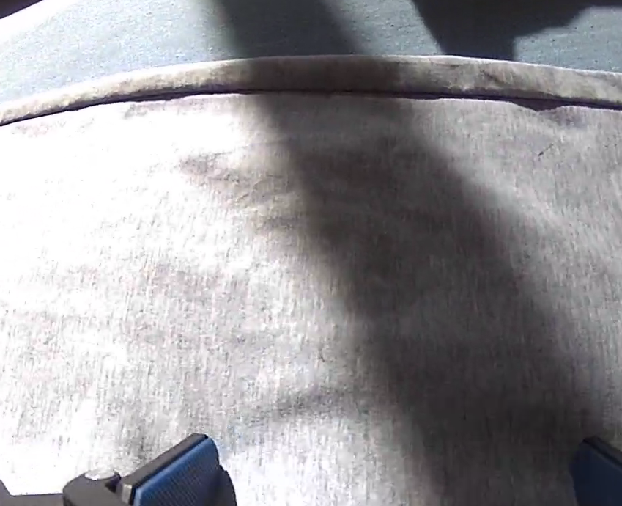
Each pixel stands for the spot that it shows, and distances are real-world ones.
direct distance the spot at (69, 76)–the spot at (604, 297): 11 inches
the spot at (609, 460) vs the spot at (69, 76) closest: the spot at (609, 460)
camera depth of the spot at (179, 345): 6 inches
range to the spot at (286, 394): 6 inches
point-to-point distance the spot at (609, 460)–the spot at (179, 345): 5 inches
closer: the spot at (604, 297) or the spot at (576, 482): the spot at (576, 482)
